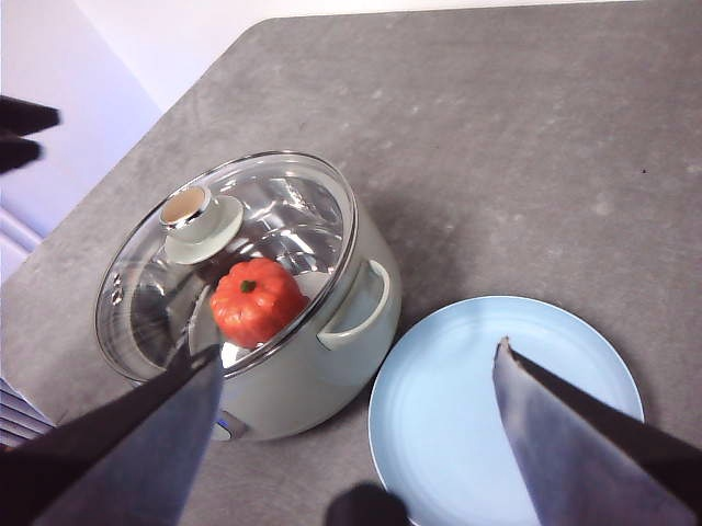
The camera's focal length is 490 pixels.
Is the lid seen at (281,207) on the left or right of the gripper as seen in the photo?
left
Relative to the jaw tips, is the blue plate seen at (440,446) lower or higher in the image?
lower
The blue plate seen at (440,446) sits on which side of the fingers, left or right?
right
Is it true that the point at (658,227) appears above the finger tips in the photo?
yes
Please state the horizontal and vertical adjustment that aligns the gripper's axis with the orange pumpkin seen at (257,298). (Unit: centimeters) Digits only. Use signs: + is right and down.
[-8.4, 10.4]
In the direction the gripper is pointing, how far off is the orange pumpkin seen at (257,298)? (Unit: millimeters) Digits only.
255
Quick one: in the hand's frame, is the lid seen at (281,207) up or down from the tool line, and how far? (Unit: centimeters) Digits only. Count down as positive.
5.7
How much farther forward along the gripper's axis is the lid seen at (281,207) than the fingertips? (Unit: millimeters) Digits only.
370
